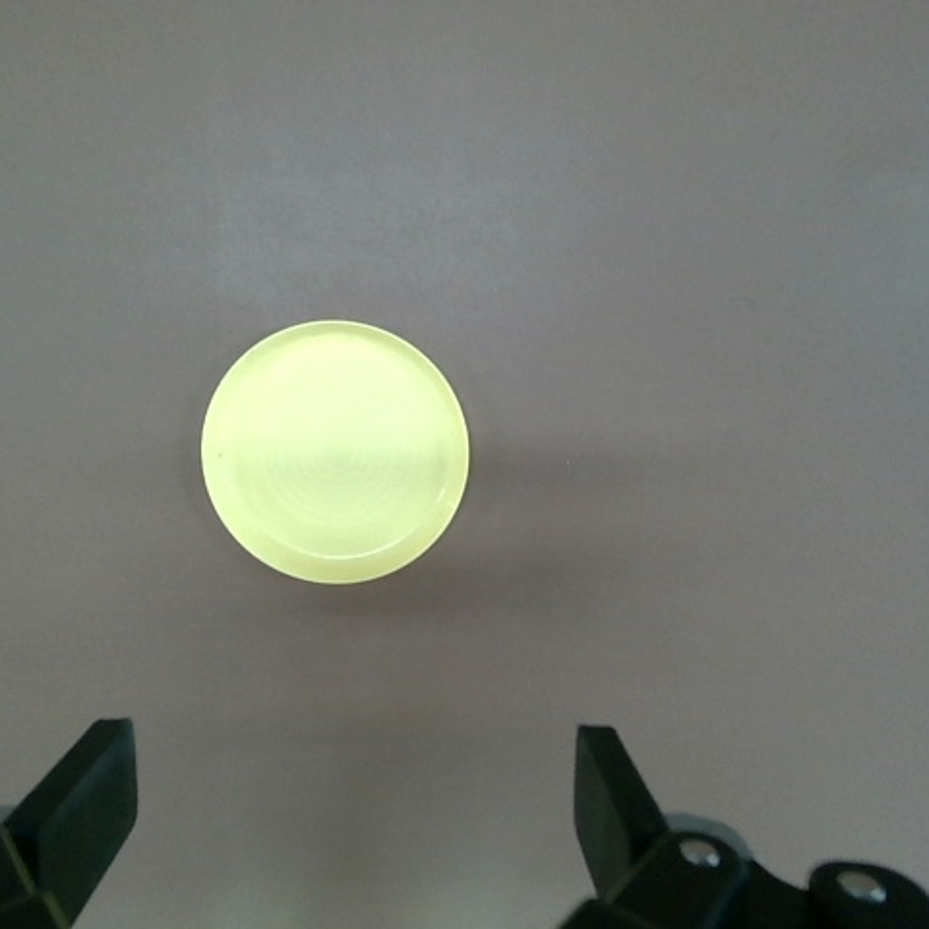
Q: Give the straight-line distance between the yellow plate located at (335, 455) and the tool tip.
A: 38.1 cm.
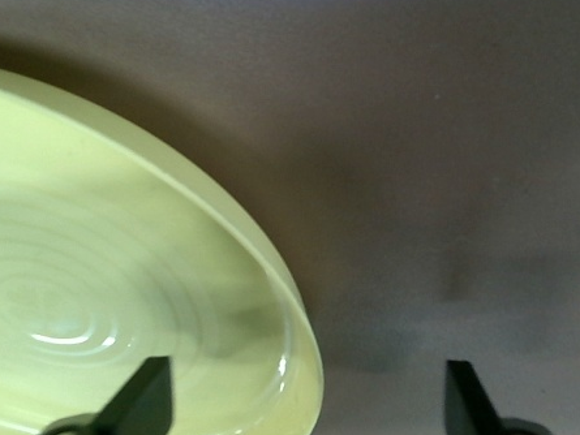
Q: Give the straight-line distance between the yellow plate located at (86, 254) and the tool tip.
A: 7.9 cm.
